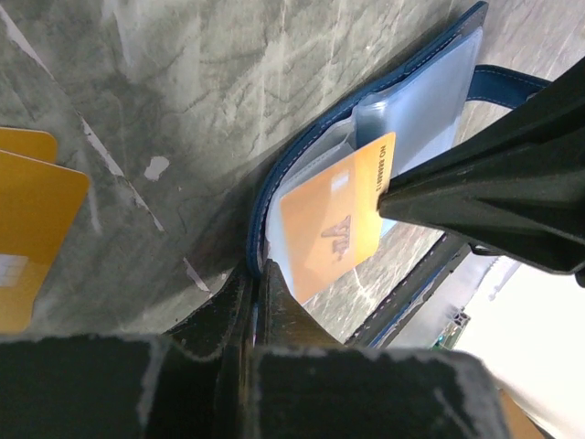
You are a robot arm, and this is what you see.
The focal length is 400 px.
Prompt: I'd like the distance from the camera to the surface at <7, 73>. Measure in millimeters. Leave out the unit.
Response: 69

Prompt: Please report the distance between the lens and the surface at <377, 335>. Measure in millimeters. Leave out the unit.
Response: 384

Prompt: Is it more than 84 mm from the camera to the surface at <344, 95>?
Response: yes

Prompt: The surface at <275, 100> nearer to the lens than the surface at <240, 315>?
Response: no

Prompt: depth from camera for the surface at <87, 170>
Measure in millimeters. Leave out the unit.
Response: 90

